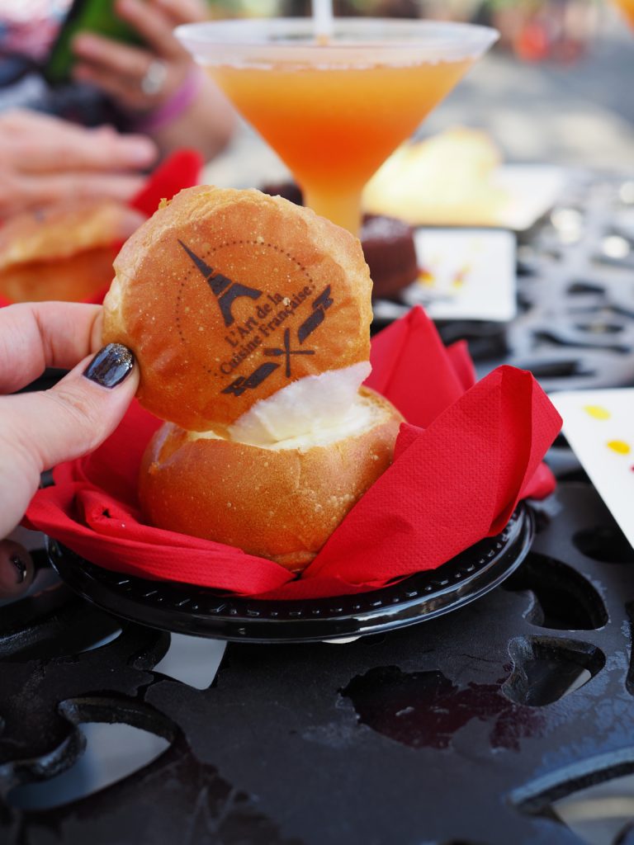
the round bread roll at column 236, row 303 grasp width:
8.5 centimeters
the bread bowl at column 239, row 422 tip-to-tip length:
12.4 centimeters
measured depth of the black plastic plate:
38.1 centimeters
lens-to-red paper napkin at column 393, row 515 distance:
40.2 centimeters
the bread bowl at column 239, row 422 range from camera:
41.6 centimeters
